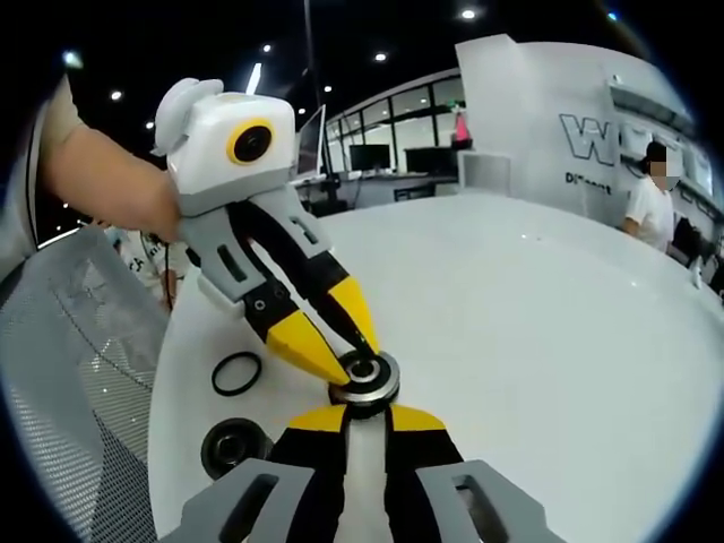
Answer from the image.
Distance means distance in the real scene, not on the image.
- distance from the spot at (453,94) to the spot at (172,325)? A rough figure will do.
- roughly 3664 mm
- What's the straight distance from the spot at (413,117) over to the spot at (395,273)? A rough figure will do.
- My estimate is 3734 mm.
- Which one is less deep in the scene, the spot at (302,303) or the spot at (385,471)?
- The nearer one is the spot at (385,471).
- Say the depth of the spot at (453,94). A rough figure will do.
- Depth: 2295 mm.
